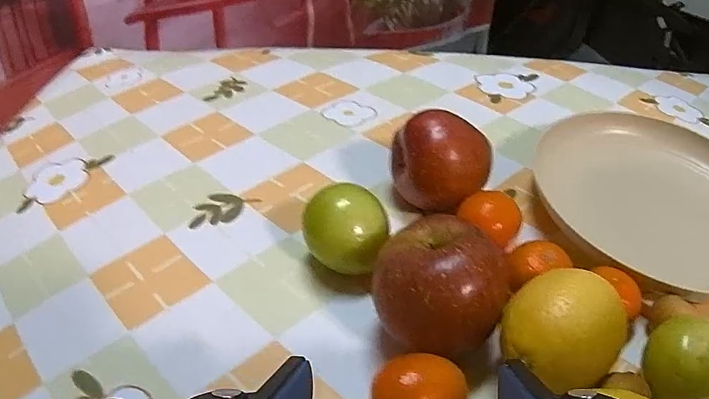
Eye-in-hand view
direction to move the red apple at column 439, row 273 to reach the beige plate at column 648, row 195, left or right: right
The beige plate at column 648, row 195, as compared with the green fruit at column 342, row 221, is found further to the right in the image.
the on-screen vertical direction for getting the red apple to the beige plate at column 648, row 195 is up
